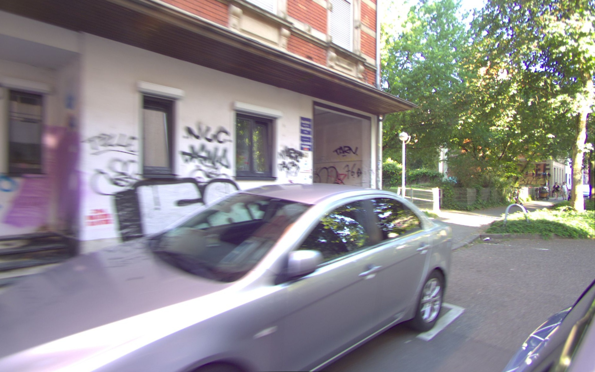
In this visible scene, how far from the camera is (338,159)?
10.3 meters

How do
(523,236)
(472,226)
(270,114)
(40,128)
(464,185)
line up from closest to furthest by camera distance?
(40,128)
(270,114)
(523,236)
(472,226)
(464,185)

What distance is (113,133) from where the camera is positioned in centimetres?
462

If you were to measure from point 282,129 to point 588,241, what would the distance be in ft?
27.5

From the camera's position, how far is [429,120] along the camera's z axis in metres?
20.3

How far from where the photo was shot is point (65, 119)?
15.8ft

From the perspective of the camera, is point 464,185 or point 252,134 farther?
point 464,185

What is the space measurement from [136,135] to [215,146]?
135 centimetres

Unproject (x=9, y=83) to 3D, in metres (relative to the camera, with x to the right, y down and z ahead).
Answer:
(-4.26, -1.43, 4.62)

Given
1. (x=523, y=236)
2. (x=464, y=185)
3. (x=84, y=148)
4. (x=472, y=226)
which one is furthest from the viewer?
(x=464, y=185)

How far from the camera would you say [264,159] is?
7.17 meters

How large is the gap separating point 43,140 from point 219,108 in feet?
9.53

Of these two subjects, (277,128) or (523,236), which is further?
(523,236)

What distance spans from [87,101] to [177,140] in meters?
1.38

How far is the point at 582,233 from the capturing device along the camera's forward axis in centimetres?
881

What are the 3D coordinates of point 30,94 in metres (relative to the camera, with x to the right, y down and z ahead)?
(-4.24, -1.36, 4.96)

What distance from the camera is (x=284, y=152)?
696 centimetres

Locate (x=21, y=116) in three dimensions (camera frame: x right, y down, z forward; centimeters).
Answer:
(-447, -104, 505)

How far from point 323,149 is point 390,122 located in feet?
24.2

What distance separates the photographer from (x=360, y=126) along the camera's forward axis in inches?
380

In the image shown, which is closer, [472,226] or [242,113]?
[242,113]

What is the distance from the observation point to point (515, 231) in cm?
889

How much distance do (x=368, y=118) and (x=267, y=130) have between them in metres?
3.64
